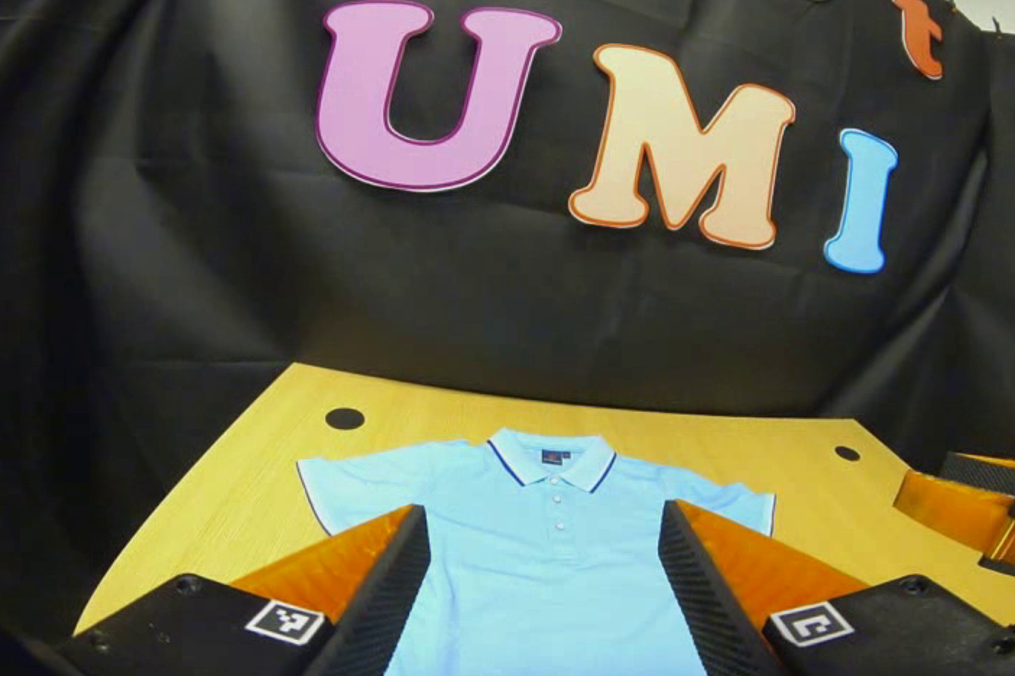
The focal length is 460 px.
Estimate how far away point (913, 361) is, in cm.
74.4
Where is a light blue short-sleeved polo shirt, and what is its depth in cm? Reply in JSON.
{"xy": [548, 665], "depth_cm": 26.7}
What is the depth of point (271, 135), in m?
0.49
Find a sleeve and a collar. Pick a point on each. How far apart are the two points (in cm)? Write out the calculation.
Sleeve: pixel (356, 487), depth ≈ 42.9 cm
Collar: pixel (516, 448), depth ≈ 54.3 cm
Gap across the image ≈ 16.6 cm
Depth gap = 54.3 - 42.9 = 11.4 cm
Total distance = √(gap across the image² + depth gap²) = √(16.6² + 11.4²) = 20.1 cm
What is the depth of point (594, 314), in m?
0.64
